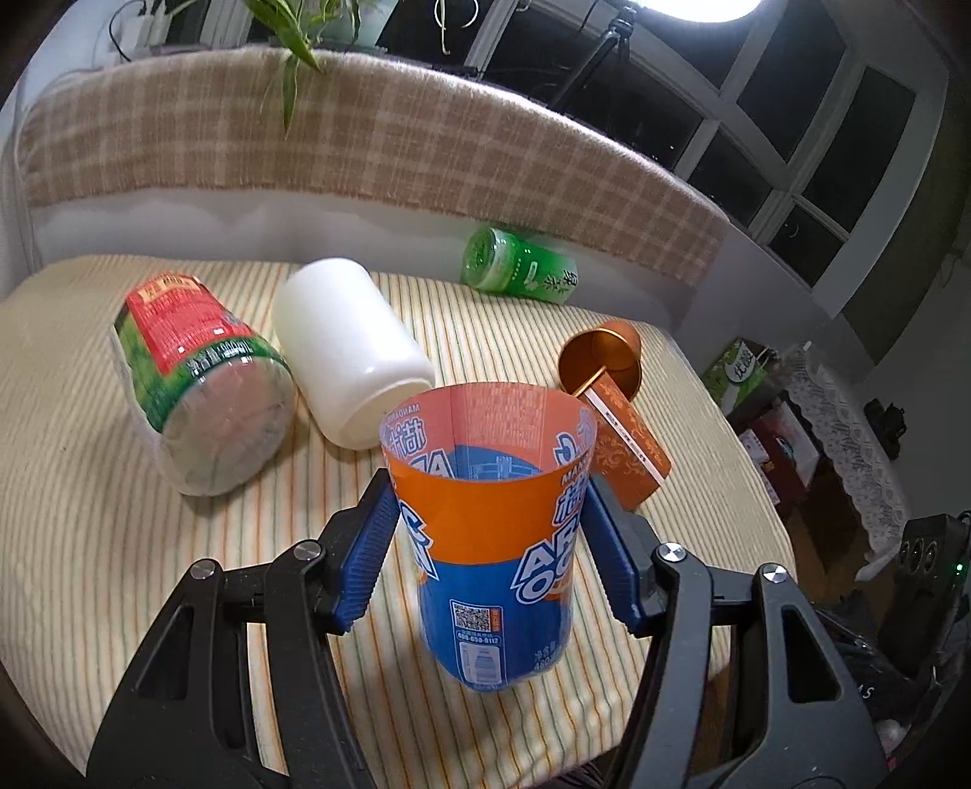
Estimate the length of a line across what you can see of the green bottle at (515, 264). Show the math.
True size ≈ 12.9 cm
Endpoints: (463, 254), (579, 278)
Size in pixels = sqrt((579 - 463)^2 + (278 - 254)^2) = 118 px
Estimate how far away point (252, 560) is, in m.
0.140
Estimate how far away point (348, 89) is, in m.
0.218
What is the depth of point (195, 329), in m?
0.119
